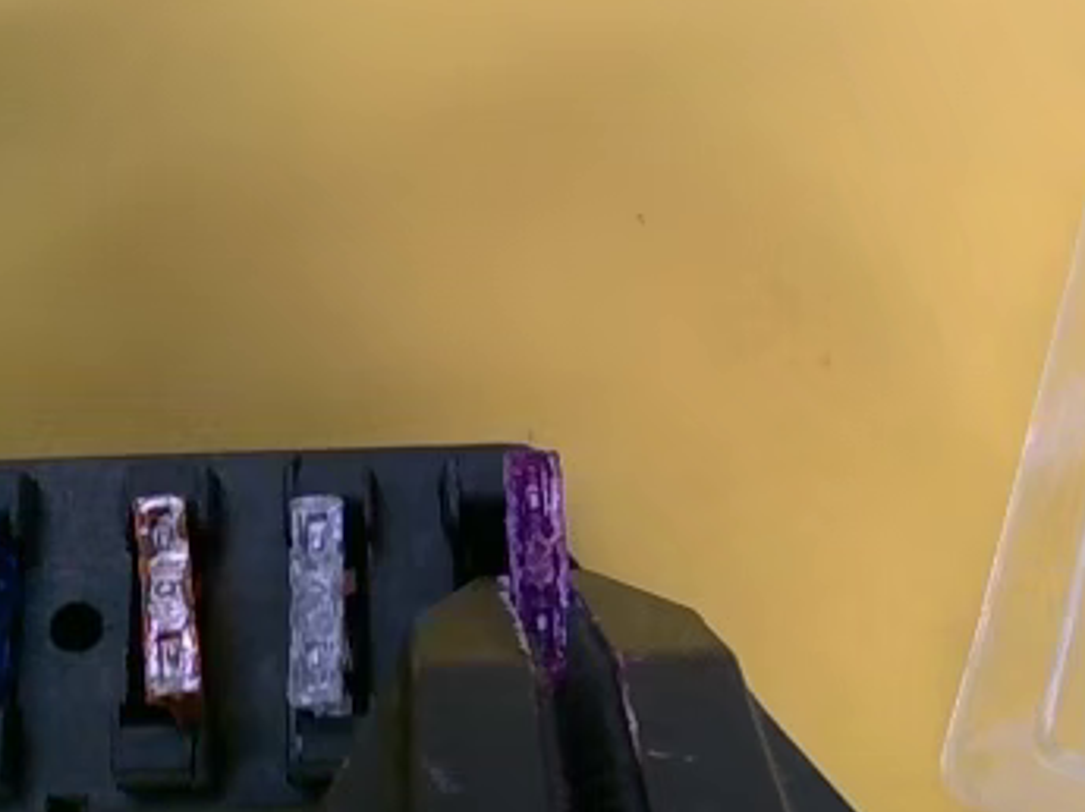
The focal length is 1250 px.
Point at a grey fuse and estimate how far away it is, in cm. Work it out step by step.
Position in the image: (319, 640)
Opposite edges: (319, 495), (319, 712)
Size in the image = 712 − 495 = 217 px
True size ≈ 2.0 cm
Distance = focal length × true size / size in the image = 1250 × 2.0 / 217 = 11.5 cm
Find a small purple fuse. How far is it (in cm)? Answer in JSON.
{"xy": [536, 514], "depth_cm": 10.8}
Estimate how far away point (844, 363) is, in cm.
15.8
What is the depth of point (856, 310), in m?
0.16
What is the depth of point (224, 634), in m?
0.11
